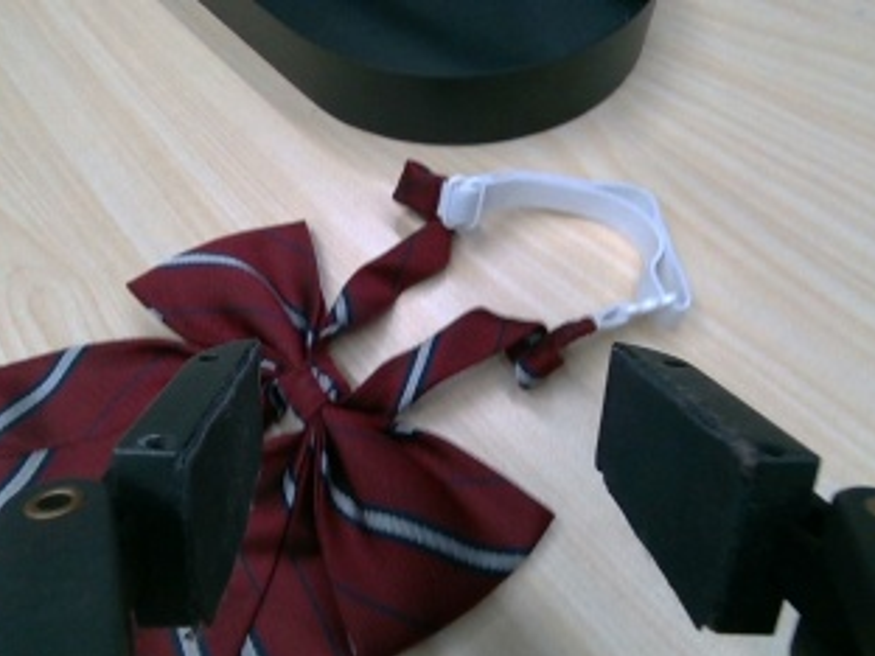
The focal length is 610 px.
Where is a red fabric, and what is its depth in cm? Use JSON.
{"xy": [396, 528], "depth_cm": 14.1}
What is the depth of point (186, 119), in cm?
24.2
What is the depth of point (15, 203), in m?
0.23
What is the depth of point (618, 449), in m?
0.09
